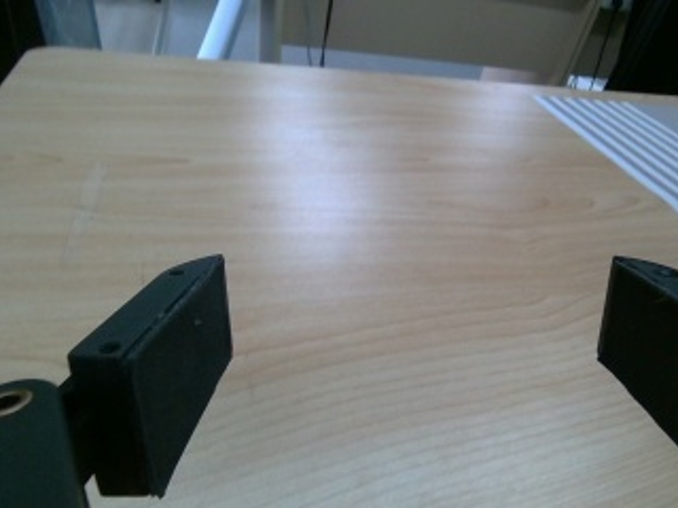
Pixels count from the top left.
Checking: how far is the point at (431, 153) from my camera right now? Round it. About 0.36 metres
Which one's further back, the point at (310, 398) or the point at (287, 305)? The point at (287, 305)
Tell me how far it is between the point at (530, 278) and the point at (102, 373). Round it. About 0.24 metres
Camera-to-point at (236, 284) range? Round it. About 0.23 metres
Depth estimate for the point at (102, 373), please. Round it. About 0.06 metres
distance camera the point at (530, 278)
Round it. About 0.26 metres
